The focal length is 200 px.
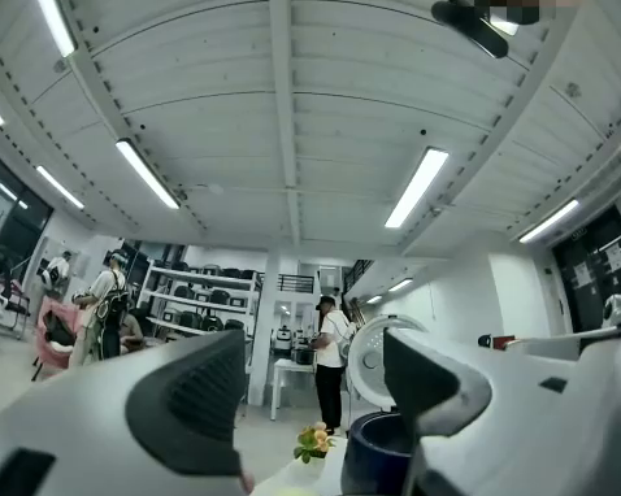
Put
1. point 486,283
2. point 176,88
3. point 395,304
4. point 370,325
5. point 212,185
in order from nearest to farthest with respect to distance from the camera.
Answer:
point 370,325, point 176,88, point 212,185, point 486,283, point 395,304

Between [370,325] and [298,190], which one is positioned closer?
[370,325]

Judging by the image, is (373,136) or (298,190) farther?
(298,190)

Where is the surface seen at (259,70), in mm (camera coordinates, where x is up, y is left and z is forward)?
(1392, 418, 1190)

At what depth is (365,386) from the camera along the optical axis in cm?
46.9

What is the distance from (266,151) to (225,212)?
151.8 centimetres

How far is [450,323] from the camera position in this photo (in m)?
3.381

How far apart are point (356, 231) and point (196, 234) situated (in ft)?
10.019

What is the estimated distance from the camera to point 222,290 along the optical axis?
2.985 metres

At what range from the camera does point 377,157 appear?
6.245 feet

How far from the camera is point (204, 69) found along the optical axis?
3.748ft

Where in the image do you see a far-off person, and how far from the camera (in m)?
(331, 348), 2.022 m

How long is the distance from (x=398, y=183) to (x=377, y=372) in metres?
2.258

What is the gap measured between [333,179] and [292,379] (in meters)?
3.021

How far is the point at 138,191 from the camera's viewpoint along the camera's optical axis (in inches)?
102.64

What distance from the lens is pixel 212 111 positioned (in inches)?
59.20

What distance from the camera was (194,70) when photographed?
3.728 ft

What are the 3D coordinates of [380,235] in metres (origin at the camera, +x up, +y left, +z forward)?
(0.217, -1.253, 3.411)
